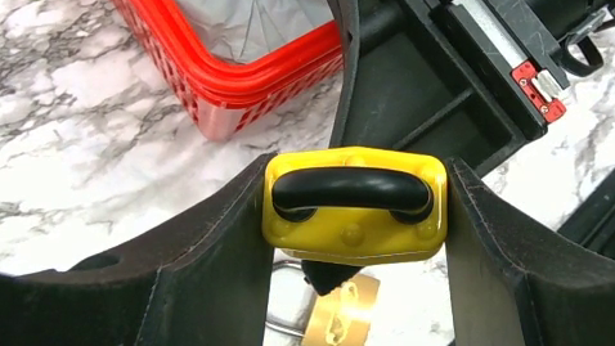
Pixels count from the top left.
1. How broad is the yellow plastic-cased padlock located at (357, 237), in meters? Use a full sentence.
The yellow plastic-cased padlock located at (357, 237) is roughly 0.03 meters across.
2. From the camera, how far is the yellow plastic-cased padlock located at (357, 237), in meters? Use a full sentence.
The yellow plastic-cased padlock located at (357, 237) sits 0.11 meters from the camera.
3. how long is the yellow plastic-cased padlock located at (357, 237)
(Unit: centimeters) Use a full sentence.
Measured end to end, the yellow plastic-cased padlock located at (357, 237) is approximately 4 centimeters.
